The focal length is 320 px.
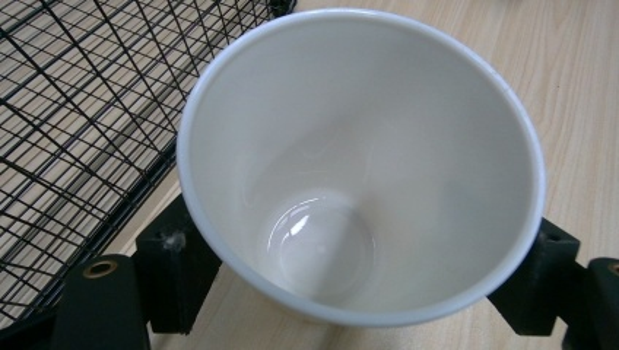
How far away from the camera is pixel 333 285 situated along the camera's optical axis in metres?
0.113

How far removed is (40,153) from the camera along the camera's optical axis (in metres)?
0.164

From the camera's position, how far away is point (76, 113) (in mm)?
176

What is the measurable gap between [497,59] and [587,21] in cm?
9.4

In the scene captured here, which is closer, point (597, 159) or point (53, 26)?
point (597, 159)

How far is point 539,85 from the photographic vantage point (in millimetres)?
208

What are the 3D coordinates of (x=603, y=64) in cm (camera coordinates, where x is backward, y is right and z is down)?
(-21.9, 20.6, -7.7)

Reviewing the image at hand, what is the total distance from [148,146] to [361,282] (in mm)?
129

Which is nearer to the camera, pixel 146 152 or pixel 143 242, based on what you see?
pixel 143 242

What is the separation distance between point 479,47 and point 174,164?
217 mm

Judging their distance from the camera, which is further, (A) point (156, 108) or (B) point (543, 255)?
(A) point (156, 108)

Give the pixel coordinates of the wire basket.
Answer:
[72,110]

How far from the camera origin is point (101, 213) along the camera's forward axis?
0.505 feet

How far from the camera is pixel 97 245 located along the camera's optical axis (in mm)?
144

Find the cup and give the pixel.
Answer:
(358, 146)

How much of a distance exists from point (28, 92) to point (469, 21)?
295 millimetres

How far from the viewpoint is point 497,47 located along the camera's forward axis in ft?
0.732

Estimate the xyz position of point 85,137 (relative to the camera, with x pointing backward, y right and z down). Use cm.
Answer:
(-17.2, -12.2, -2.0)

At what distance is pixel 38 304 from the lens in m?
0.132
